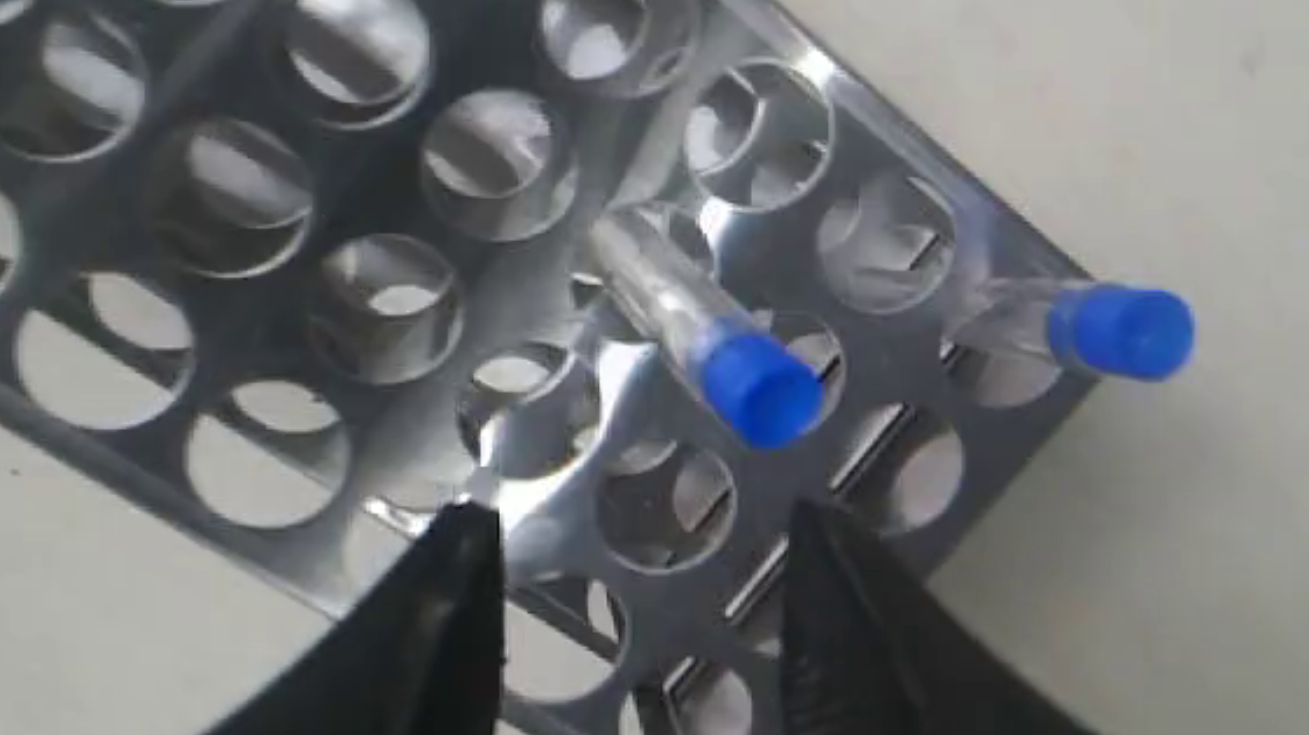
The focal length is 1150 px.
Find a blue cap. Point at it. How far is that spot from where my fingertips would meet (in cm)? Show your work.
Where the fingertips would meet: pixel (649, 584), depth ≈ 12.0 cm
Blue cap: pixel (759, 386), depth ≈ 13.5 cm
Forward = object depth - fingertip depth = 13.5 - 12.0 = 1.5 cm
Right of the fingertips ≈ 1.3 cm
Down from the fingertips ≈ -1.9 cm
Distance = √(forward² + right² + down²) = √(1.5² + 1.3² + (-1.9)²) = 2.7 cm
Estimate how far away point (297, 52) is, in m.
0.160
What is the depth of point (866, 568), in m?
0.100
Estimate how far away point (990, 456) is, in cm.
18.0
